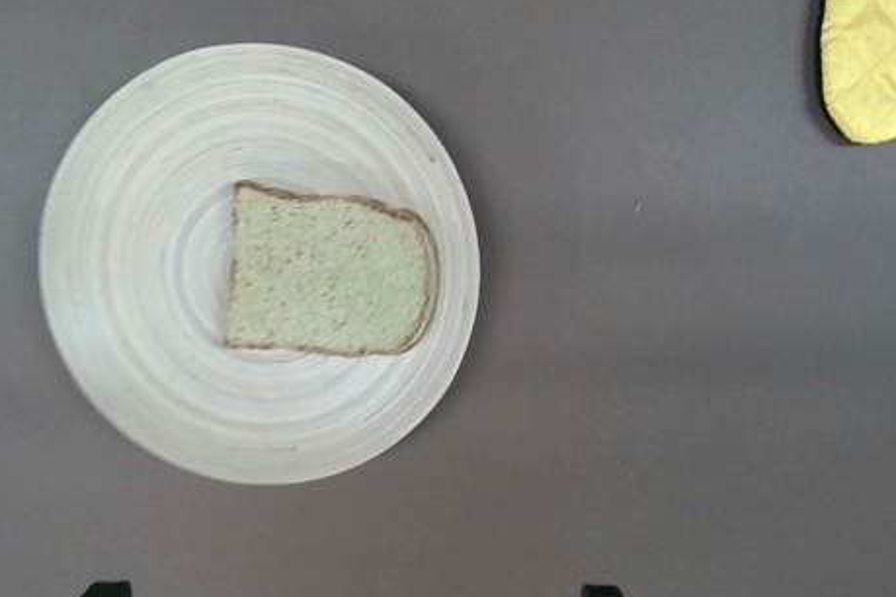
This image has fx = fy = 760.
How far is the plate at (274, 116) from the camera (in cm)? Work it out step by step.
Real span ~ 30.5 cm
Edge pixels: (259, 45), (259, 482)
Apparent span = 482 - 45 = 437 px
Depth = focal length * real span / apparent span = 760 * 30.5 / 437 = 53.0 cm
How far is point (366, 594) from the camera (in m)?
0.601
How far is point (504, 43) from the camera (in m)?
0.527
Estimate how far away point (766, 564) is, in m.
0.599
